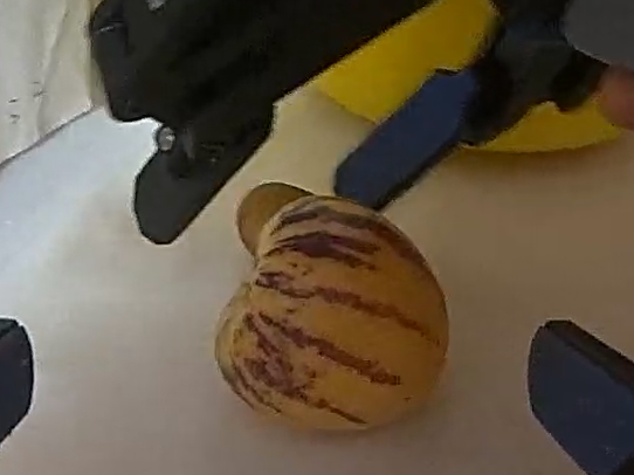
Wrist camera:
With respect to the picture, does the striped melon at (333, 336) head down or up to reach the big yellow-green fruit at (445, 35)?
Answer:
up
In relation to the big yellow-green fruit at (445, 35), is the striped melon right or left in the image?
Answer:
left
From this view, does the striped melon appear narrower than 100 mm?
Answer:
yes
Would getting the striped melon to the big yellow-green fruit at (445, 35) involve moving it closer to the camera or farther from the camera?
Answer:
farther
